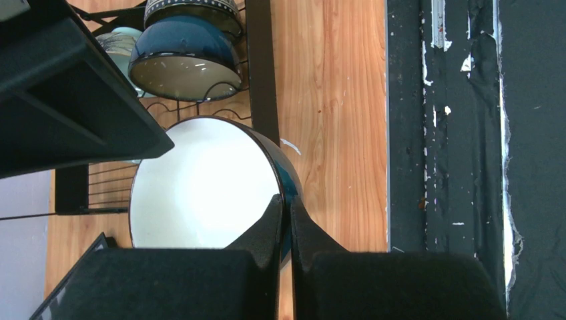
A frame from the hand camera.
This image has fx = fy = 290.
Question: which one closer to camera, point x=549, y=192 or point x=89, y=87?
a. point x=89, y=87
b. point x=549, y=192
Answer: a

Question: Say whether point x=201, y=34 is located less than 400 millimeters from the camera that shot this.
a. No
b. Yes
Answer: b

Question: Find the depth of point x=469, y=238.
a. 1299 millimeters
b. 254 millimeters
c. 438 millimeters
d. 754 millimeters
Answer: b

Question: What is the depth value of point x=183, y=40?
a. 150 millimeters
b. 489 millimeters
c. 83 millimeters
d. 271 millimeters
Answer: d

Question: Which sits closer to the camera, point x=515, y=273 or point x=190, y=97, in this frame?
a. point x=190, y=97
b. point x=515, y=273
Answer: b

